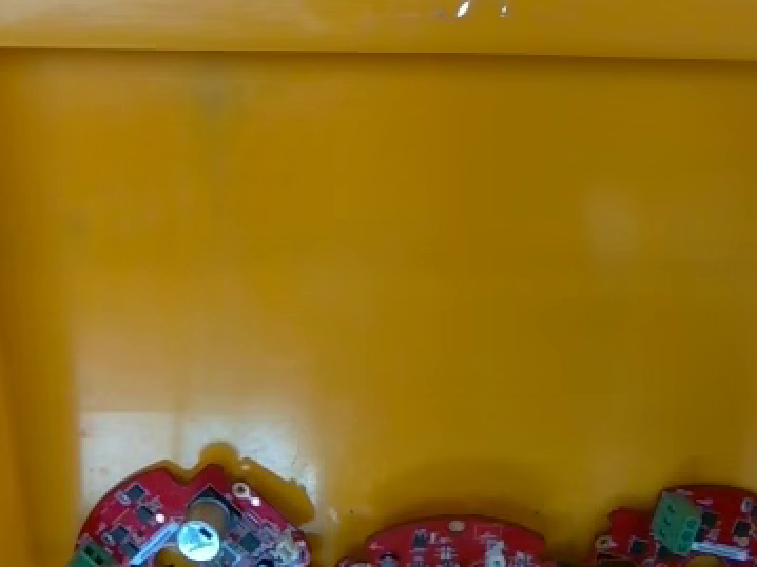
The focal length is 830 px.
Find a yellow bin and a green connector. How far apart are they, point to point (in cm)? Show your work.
Yellow bin: at (302, 72), depth ~ 25.3 cm
Green connector: at (675, 521), depth ~ 29.8 cm
Difference in the image plane ~ 20.3 cm
Depth difference = 29.8 - 25.3 = 4.5 cm
Distance = sqrt(difference in the image plane**2 + depth difference**2) = sqrt(20.3**2 + 4.5**2) = 20.8 cm
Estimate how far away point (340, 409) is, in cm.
29.3
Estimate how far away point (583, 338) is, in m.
0.285
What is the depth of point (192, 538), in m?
0.296
